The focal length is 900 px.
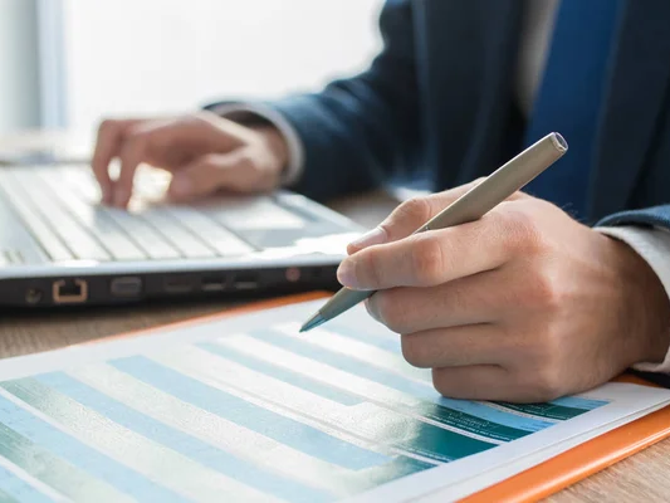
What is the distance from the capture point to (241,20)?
274 cm

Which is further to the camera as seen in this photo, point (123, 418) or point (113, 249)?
point (113, 249)

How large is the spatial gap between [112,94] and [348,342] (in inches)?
95.3

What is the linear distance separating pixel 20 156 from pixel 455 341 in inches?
33.1

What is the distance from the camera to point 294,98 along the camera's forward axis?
1145 mm

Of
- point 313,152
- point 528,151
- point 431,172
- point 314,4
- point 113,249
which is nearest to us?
point 528,151

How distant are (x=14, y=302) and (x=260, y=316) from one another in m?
0.17

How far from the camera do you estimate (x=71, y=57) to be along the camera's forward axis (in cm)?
278

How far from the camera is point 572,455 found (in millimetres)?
427

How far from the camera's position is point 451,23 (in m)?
1.16

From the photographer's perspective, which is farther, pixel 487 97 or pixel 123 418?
pixel 487 97

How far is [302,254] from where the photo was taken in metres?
0.69

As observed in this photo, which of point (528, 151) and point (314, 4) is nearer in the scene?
point (528, 151)

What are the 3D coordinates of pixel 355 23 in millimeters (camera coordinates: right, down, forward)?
(59, -670, 2635)

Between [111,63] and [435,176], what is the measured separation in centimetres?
179

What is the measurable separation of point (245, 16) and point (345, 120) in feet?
5.49

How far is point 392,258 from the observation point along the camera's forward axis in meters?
0.45

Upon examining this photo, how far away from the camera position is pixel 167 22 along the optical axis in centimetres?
276

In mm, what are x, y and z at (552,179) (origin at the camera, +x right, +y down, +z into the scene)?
(245, -81, 1009)

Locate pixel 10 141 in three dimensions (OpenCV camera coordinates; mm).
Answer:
(-499, -169, 1382)

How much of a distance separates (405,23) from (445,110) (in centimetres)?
18

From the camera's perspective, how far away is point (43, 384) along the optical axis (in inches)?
19.5

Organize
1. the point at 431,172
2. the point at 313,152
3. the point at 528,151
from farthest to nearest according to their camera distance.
the point at 431,172
the point at 313,152
the point at 528,151
